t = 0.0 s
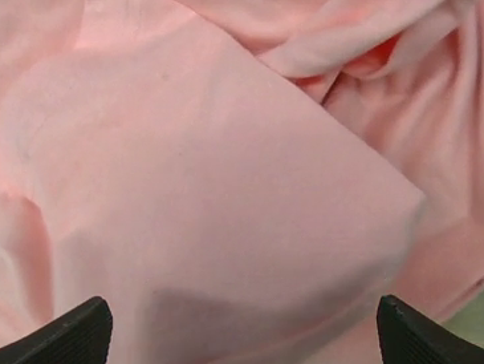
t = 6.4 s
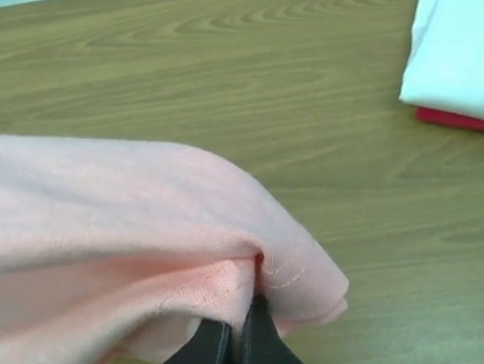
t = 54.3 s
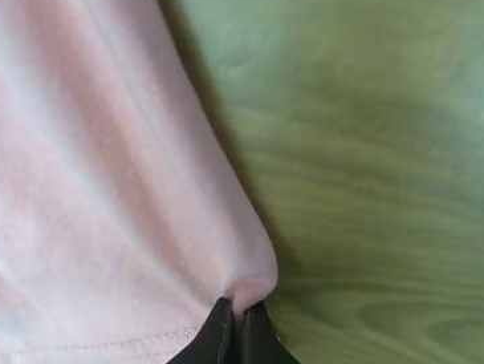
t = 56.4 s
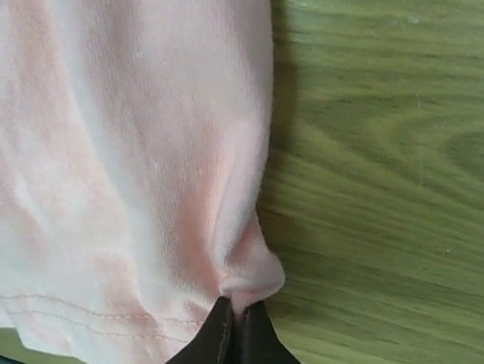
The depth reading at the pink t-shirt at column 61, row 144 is 13.5 cm.
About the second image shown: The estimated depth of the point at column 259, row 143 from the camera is 46.1 cm.
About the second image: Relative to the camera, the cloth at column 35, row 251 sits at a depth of 13.3 cm.
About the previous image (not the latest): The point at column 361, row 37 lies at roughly 10.4 cm from the camera.
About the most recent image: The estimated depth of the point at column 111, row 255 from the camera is 15.5 cm.
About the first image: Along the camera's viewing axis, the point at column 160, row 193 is 19.3 cm out.
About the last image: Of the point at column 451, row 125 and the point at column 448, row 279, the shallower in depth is the point at column 451, row 125.
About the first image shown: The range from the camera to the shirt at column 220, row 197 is 18.1 cm.
